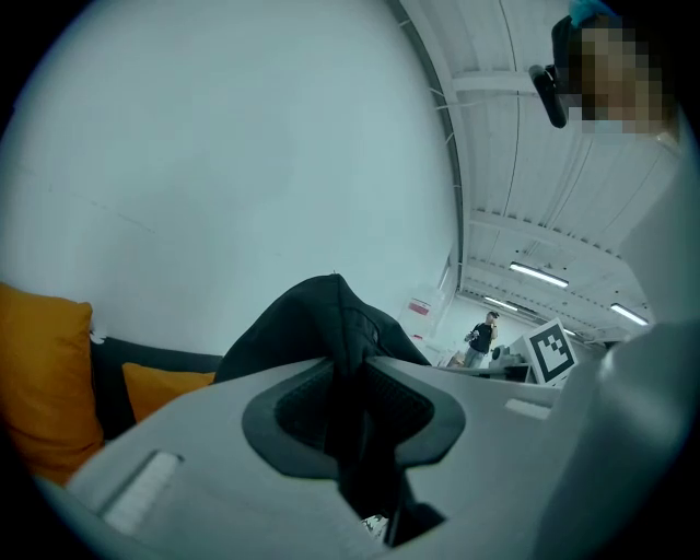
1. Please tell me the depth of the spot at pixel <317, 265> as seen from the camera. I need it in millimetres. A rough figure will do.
~634 millimetres
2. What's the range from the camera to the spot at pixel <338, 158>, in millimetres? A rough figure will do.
~535 millimetres
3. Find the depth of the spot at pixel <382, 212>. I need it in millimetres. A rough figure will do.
~835 millimetres
